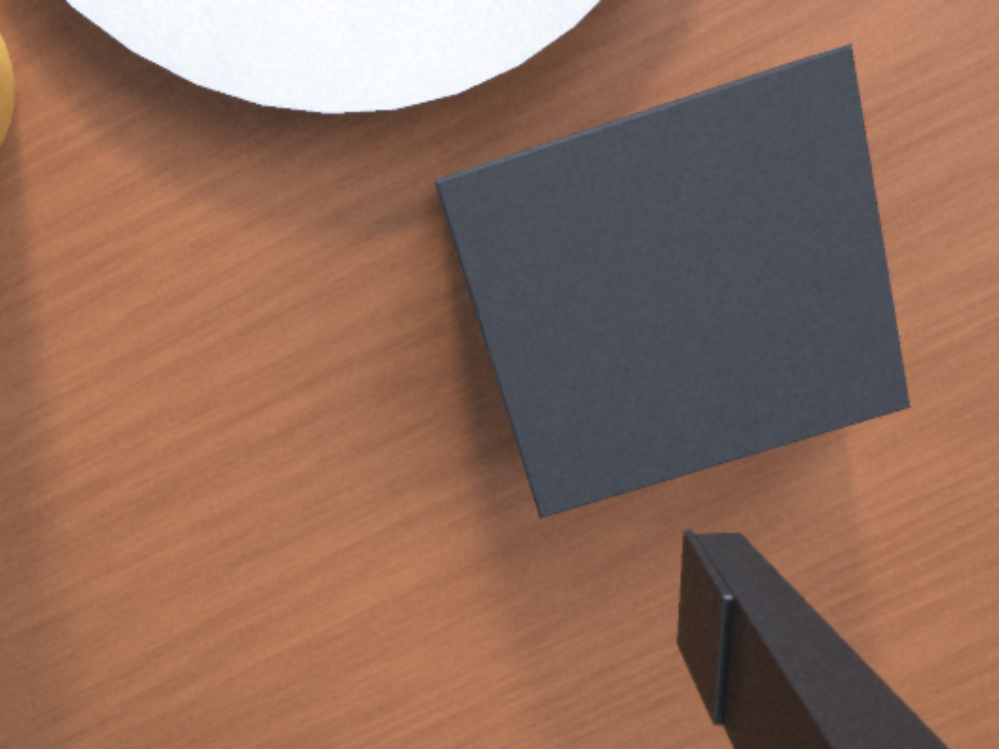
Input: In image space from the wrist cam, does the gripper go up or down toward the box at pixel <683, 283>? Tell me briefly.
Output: Looks like up.
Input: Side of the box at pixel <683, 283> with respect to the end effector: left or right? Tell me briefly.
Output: Right, as far as I can tell.
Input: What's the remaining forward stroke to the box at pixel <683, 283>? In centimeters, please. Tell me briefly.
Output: 11.9 cm ahead.
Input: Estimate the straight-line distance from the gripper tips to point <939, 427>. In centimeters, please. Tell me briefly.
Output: 24.0 cm, roughly.
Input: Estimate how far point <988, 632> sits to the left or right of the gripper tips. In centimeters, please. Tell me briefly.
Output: Maybe 20.0 cm to the right.
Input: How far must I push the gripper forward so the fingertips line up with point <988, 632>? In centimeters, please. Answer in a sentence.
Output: It's 16.5 cm.
